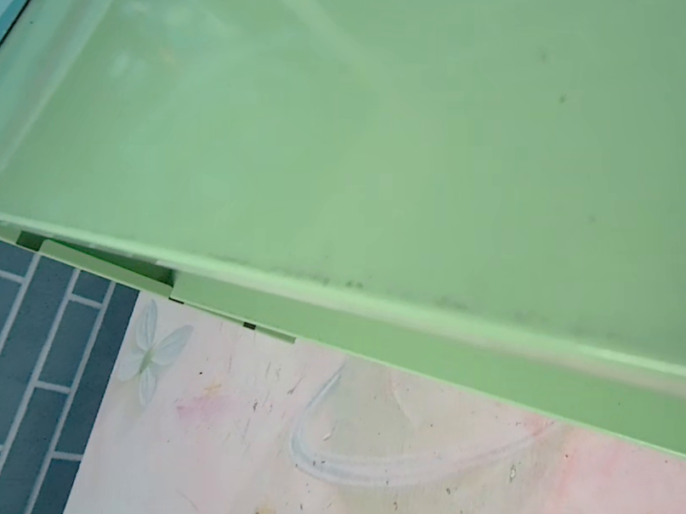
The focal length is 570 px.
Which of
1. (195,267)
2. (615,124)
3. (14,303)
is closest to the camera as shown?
(615,124)

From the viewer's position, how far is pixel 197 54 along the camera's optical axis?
13.9 centimetres

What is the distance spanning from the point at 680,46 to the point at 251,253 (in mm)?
67

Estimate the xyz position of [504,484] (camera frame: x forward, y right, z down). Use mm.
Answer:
(344, 101, 132)

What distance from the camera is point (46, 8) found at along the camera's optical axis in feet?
0.831

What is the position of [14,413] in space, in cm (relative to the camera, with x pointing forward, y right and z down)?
(70.4, -32.4, 15.1)

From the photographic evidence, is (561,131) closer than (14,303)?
Yes

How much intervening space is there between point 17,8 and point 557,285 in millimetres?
278

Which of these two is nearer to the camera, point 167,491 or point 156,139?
point 156,139

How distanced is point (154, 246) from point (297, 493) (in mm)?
381

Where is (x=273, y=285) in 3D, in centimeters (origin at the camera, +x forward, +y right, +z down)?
(9.2, -0.9, 0.4)

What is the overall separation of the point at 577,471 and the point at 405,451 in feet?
0.415

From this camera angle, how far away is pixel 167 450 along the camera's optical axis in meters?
0.592

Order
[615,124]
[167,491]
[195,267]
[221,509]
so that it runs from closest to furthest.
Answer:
[615,124] < [195,267] < [221,509] < [167,491]

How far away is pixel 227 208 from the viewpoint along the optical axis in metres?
0.104

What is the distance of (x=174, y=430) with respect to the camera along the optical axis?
59.5cm

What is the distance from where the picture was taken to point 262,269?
92 millimetres

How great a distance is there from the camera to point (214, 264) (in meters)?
0.102

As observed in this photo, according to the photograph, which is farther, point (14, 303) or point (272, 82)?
point (14, 303)

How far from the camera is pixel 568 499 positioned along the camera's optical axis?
31.3 cm

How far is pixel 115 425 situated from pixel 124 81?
1.859 ft

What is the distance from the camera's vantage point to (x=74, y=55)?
20.9 cm

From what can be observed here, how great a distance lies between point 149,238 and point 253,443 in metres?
0.421
